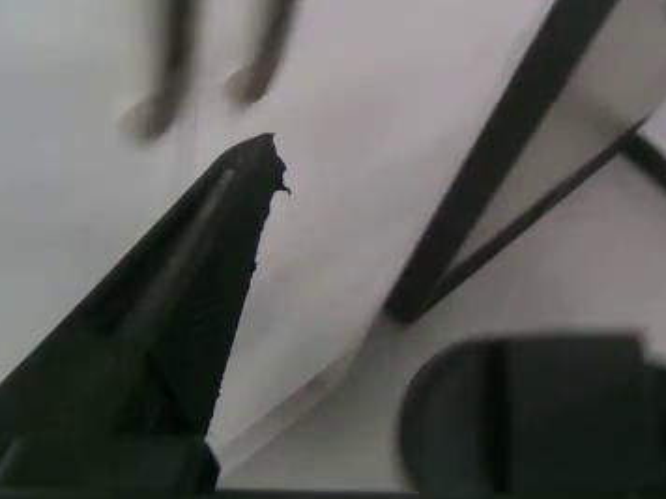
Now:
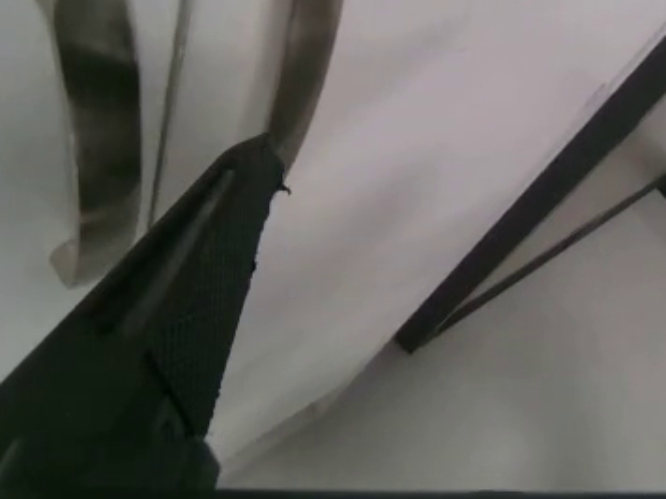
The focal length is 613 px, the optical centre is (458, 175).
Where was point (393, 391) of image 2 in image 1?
[398, 364]
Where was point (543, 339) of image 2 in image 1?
[533, 301]
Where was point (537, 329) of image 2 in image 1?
[527, 294]
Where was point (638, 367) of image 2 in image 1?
[626, 317]
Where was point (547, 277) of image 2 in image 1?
[529, 246]
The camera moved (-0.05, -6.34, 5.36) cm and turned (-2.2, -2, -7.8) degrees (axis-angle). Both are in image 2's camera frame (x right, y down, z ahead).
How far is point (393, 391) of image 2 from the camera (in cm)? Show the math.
In image 1: (398, 364)
Lens distortion: small
With the camera's turn undone = (398, 364) rotated by (2.2, 2, 7.8) degrees = (397, 330)
Disparity in y = 330 − 391 = -61 px
Pixels from centre = 330 − 175 = 155 px
Depth = (focal length × move down − pixels from centre × move ahead) / disparity = (613 × (-6.34) − 155 × 5.36) / (-61) = (-3886.42 − 830.8) / (-61) = -4717.22 / (-61) = 77.3 cm
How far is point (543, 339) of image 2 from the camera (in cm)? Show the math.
In image 1: (533, 301)
Lens distortion: small
With the camera's turn undone = (533, 301) rotated by (2.2, 2, 7.8) degrees = (538, 288)
Disparity in y = 288 − 339 = -51 px
Pixels from centre = 288 − 175 = 113 px
Depth = (focal length × move down − pixels from centre × move ahead) / disparity = (613 × (-6.34) − 113 × 5.36) / (-51) = (-3886.42 − 605.68) / (-51) = -4492.1 / (-51) = 88.1 cm
